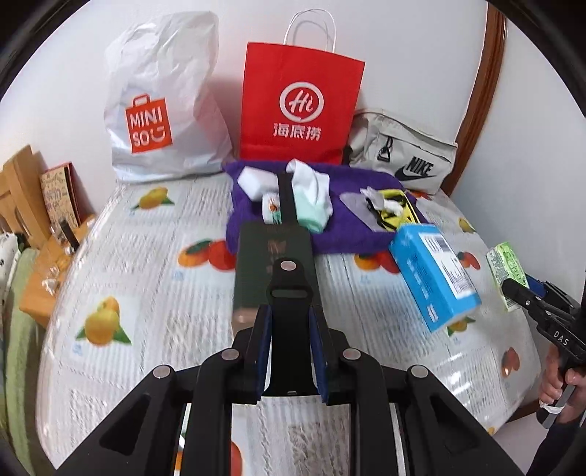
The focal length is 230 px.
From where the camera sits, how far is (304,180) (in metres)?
0.329

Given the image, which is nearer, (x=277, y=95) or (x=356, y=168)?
(x=277, y=95)

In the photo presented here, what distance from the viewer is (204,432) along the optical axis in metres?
0.041

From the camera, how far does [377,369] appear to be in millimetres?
66

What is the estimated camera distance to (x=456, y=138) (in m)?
0.554

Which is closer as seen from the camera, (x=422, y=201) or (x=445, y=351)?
(x=445, y=351)

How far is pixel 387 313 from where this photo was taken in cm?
26.6

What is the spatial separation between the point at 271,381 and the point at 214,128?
0.405 meters

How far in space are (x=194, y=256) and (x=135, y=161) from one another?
242 mm

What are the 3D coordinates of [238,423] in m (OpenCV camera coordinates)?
(-0.046, 0.153, 0.158)

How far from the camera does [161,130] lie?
282 millimetres

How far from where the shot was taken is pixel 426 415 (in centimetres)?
4.3

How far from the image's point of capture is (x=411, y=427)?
0.148 feet

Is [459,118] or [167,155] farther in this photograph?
[459,118]

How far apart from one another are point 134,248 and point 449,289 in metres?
0.431

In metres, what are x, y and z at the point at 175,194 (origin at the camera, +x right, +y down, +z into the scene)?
(-0.204, -0.107, 0.356)

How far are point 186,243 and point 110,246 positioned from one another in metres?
0.130

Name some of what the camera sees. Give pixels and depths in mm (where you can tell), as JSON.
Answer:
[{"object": "purple towel", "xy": [351, 227]}, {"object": "dark green box", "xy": [269, 261]}, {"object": "blue tissue box", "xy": [434, 278], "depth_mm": 244}, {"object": "grey Nike bag", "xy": [403, 161], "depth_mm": 454}, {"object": "red paper bag", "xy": [300, 98], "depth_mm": 353}, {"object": "white Miniso bag", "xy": [160, 120], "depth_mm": 268}]
